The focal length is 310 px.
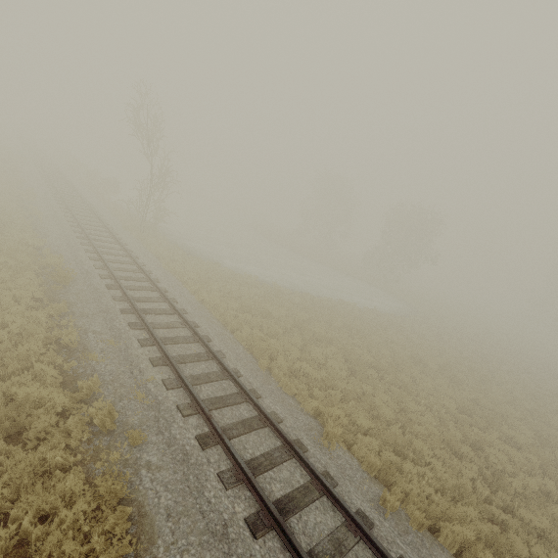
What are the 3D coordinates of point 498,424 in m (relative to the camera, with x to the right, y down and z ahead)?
(9.21, 6.10, 13.41)

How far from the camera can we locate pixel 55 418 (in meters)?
6.36

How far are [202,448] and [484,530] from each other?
7.19 metres

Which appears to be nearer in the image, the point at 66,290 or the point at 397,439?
the point at 397,439

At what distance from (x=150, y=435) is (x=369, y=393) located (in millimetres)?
8592

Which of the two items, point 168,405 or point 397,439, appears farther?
point 397,439

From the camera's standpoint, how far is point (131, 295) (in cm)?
1228

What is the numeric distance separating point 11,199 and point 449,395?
89.5ft

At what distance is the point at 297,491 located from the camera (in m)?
6.63

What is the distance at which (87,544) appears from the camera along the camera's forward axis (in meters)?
4.96

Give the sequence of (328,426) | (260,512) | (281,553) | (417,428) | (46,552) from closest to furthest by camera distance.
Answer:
(46,552) → (281,553) → (260,512) → (328,426) → (417,428)

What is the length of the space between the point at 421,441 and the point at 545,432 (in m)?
9.51

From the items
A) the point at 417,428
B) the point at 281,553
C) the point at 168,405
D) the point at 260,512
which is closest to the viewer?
the point at 281,553

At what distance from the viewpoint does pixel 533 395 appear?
19.4 m

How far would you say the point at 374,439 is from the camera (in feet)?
31.9

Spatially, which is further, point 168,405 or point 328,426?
point 328,426

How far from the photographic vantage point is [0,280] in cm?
1059

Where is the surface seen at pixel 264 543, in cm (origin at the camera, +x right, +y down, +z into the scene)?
(-25, 458, 549)

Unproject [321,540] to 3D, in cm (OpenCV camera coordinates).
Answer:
(78, 482, 586)
